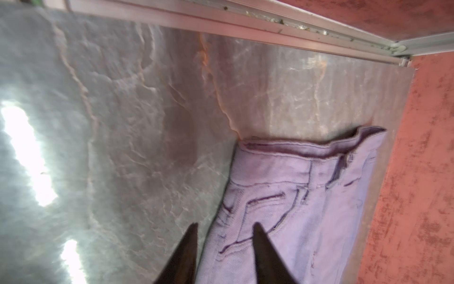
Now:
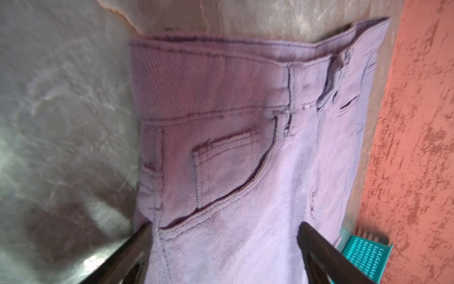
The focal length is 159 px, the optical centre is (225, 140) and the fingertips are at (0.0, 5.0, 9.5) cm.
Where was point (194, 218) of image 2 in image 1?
[233, 247]
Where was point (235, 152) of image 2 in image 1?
[268, 208]
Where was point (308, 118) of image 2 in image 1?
[319, 194]
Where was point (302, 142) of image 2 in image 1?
[312, 210]
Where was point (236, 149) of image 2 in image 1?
[269, 206]
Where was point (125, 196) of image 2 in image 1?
[206, 223]
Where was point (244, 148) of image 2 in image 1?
[274, 206]
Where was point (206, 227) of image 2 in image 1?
[239, 255]
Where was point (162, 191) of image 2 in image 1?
[229, 225]
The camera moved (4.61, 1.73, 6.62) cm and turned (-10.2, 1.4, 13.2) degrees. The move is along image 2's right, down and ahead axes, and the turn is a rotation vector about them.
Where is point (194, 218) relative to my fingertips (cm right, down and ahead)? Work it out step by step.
In image 1: (233, 247)
Lens distortion: small
Corrected for the turn = (233, 247) rotated by (10.2, -1.4, -13.2) degrees = (247, 206)
Shift in x = 247 - 194 = 53 px
Pixels from centre = 247 - 225 = 22 px
Depth = (focal length * move right - pixels from centre * move ahead) / shift = (159 * 4.61 - 22 * 6.62) / 53 = (732.99 - 145.64) / 53 = 587.35 / 53 = 11.1 cm
Right of the camera ~ -2.2 cm
Down from the camera ~ 5.1 cm
From the fingertips = (right, down, depth) - fingertips = (-2.2, 5.1, 11.1) - (0.0, 5.0, 9.5) = (-2.2, 0.1, 1.6) cm
If I closed now, would that point be between the fingertips? maybe
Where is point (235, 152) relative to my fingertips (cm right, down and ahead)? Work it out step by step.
In image 1: (268, 208)
Lens distortion: small
Corrected for the turn = (268, 208) rotated by (10.2, -1.4, -13.2) degrees = (272, 166)
Shift in x = 272 - 235 = 37 px
Pixels from centre = 272 - 225 = 47 px
Depth = (focal length * move right - pixels from centre * move ahead) / shift = (159 * 4.61 - 47 * 6.62) / 37 = (732.99 - 311.14) / 37 = 421.85 / 37 = 11.4 cm
Right of the camera = (x - centre x) * depth / focal length = (235 - 225) * 11.4 / 159 = 0.7 cm
Down from the camera = (y - centre y) * depth / focal length = (152 - 140) * 11.4 / 159 = 0.9 cm
From the fingertips = (right, down, depth) - fingertips = (0.7, 0.9, 11.4) - (0.0, 5.0, 9.5) = (0.7, -4.1, 1.9) cm
If I closed now, would that point be between the fingertips? no
